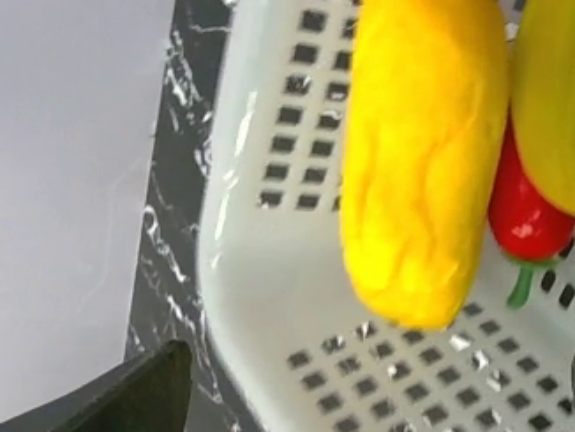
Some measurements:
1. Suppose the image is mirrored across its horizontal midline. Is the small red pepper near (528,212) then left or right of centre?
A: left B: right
B
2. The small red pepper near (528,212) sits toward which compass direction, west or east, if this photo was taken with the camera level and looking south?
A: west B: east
A
